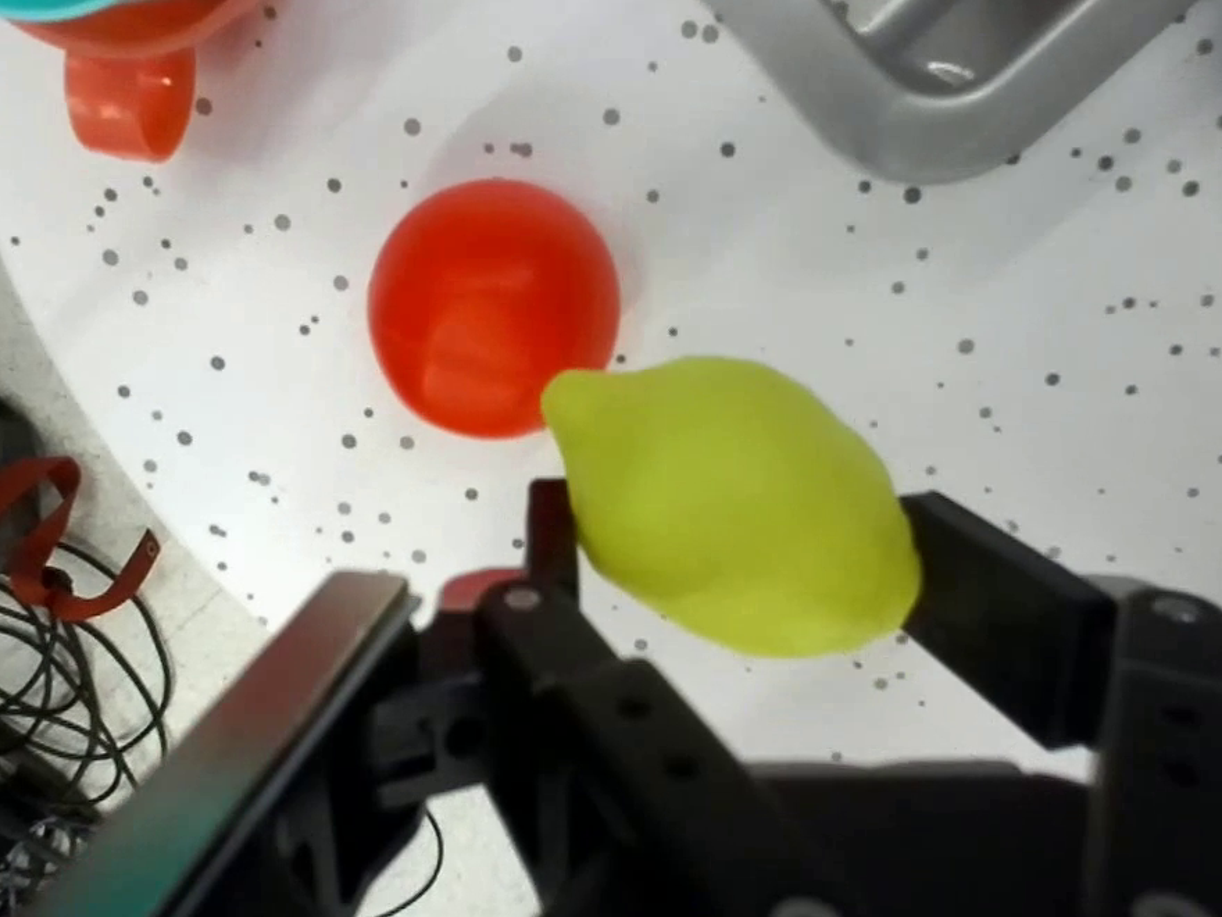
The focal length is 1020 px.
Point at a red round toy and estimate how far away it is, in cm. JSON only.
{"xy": [493, 309], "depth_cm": 17.2}
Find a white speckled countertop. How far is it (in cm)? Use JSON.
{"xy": [1079, 385], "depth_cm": 20.8}
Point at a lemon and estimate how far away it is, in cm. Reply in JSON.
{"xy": [729, 500], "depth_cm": 14.2}
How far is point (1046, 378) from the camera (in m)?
0.207
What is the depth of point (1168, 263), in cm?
19.8
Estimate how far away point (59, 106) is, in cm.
19.7
